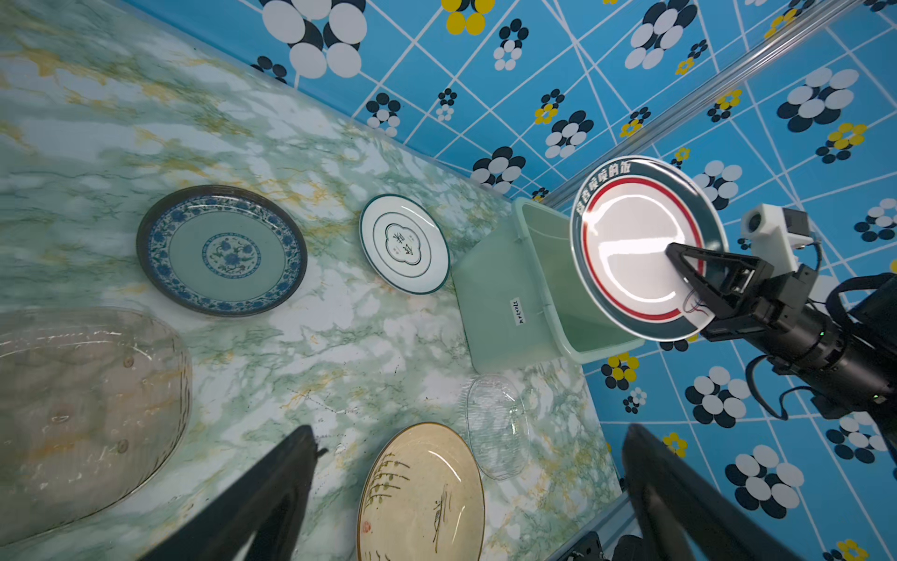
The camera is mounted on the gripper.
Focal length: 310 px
> Would you need to add to the blue-patterned plate seen at <222, 254>'s x-coordinate to reach the centre's x?
yes
> Once the photo is flipped left to right, which side of the frame holds the blue-patterned plate seen at <222, 254>, right or left?
right
